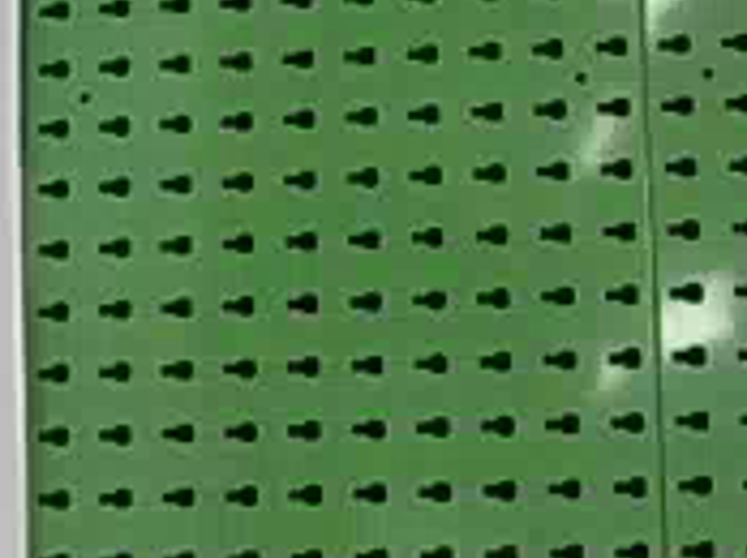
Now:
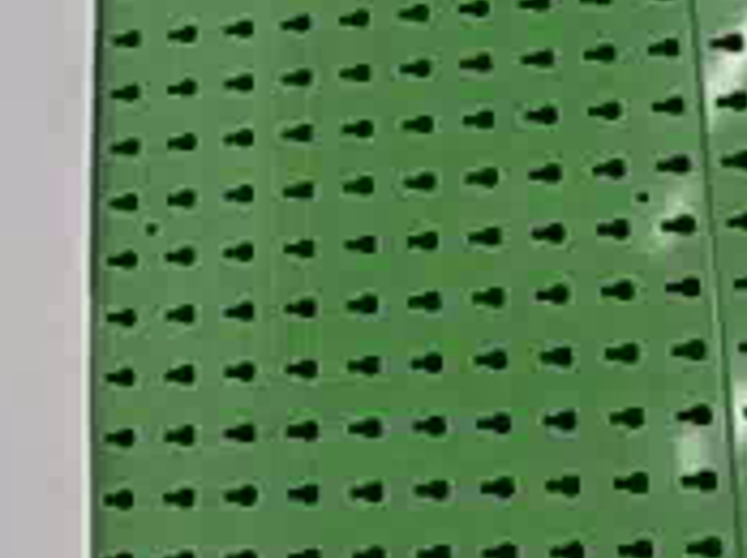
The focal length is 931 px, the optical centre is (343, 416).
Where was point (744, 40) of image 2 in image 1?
out of view
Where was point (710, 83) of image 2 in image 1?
out of view
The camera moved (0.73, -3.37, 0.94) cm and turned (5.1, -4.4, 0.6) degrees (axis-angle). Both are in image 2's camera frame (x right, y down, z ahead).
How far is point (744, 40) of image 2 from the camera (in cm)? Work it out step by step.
Same point in image 1: out of view, so can't triangulate
Depth ≈ 76.3 cm
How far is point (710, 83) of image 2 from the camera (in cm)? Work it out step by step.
Same point in image 1: out of view, so can't triangulate
Depth ≈ 76.2 cm
